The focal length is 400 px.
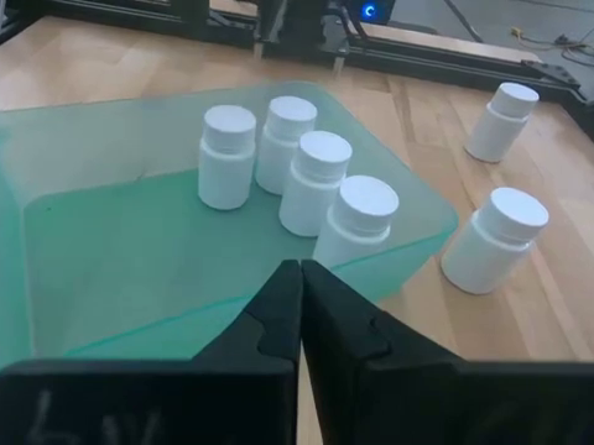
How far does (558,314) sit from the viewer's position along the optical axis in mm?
303

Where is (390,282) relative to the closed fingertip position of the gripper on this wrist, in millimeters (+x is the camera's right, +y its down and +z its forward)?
(58, 19, 154)

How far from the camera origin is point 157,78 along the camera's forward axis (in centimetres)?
44.6

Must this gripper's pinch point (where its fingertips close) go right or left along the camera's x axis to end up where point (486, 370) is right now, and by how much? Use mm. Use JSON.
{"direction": "right", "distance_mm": 17}

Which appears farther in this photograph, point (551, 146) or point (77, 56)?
point (551, 146)

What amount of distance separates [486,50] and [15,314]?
2.465 feet

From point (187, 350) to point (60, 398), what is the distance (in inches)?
6.91

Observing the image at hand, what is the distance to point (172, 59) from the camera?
0.485m

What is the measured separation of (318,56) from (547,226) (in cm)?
33.3

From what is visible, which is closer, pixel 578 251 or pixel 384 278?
pixel 384 278

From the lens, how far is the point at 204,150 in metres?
0.279

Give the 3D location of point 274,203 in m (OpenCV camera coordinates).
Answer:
(-0.019, -0.016, 0.328)

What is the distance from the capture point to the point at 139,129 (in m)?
0.294

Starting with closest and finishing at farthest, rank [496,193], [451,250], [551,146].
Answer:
[496,193] < [451,250] < [551,146]

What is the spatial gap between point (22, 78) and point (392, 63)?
448 millimetres

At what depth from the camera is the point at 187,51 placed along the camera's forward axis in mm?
510

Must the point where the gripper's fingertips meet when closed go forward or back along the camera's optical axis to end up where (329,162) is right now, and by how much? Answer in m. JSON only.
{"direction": "forward", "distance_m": 0.153}

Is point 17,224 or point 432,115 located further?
point 432,115

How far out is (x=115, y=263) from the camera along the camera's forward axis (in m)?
0.256

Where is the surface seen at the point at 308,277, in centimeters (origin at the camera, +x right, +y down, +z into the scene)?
(0.3, 1.3, 10.0)

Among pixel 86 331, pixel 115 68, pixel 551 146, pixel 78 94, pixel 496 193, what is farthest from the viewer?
pixel 551 146

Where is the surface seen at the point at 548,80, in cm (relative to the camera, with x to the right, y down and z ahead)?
(34.4, -19.5, 58.7)

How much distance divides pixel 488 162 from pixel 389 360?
42.8 centimetres

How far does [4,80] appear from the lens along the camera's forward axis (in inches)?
15.21

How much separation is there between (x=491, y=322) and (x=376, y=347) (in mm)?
254

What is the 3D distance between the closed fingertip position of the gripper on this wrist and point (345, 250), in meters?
0.144

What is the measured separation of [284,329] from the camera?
0.233ft
